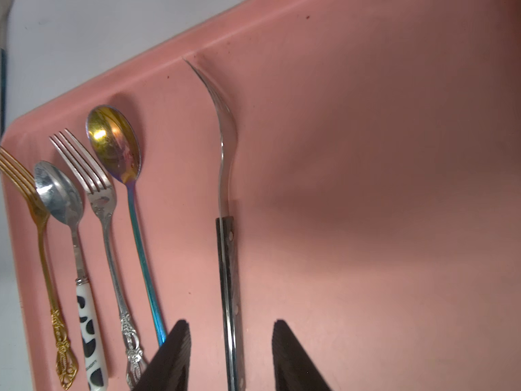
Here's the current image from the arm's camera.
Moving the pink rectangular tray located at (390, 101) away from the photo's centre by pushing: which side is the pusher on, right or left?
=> left
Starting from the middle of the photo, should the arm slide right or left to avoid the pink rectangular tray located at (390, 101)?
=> left
